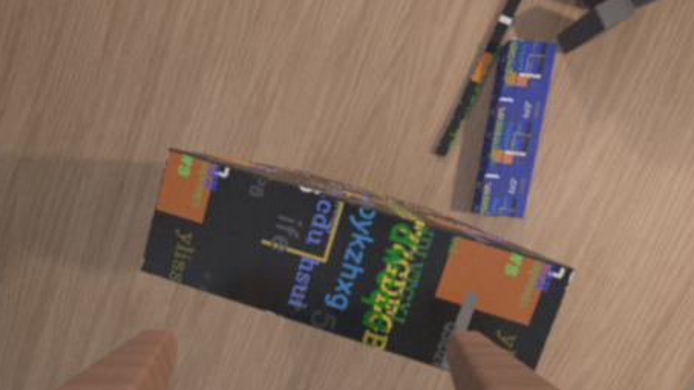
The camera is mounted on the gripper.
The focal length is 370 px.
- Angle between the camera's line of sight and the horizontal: 87 deg
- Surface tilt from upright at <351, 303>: 90 deg
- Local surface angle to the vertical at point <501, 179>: 90 deg
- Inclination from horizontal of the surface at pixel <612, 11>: 0 deg
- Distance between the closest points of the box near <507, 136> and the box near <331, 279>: 0.036m
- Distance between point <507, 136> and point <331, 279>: 0.265m
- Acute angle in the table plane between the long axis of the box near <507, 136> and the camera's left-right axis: 82 deg
